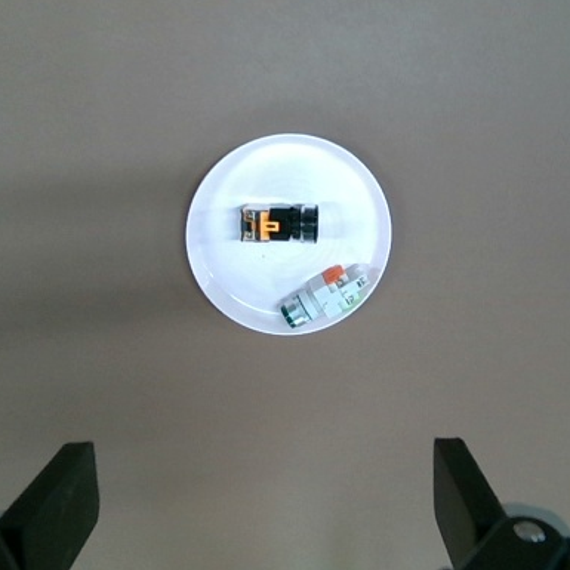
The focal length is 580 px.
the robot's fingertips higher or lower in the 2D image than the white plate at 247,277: Lower
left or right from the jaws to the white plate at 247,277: Left
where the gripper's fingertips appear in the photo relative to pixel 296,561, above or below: Above
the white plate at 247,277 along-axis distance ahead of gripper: 15 inches
